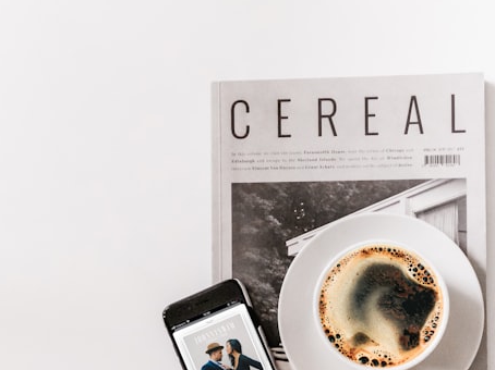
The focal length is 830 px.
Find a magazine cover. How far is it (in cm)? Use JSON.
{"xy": [339, 179], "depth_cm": 58.7}
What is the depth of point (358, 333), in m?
0.561
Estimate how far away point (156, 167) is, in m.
0.596
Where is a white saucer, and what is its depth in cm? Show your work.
Location: (309, 329)
Edge pixels: (278, 316), (481, 305)
Span in pixels = √((481 - 278)² + (316 - 305)²) = 203 px
True span ≈ 14.1 cm
Depth = focal length · true span / span in pixels = 830 · 14.1 / 203 = 57.7 cm
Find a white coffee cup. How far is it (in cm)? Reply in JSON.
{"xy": [379, 309], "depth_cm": 56.1}
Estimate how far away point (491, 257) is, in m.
0.581
